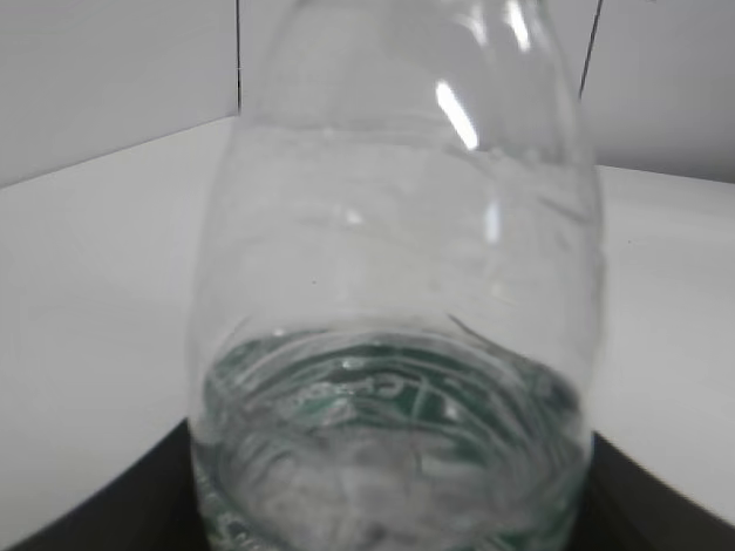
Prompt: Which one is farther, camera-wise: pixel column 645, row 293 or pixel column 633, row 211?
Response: pixel column 633, row 211

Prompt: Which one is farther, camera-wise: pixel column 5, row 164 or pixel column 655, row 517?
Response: pixel column 5, row 164

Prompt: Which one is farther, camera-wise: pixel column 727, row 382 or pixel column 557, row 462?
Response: pixel column 727, row 382

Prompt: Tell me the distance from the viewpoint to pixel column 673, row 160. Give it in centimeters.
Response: 59.7

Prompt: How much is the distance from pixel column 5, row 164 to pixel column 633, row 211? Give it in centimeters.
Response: 50.2

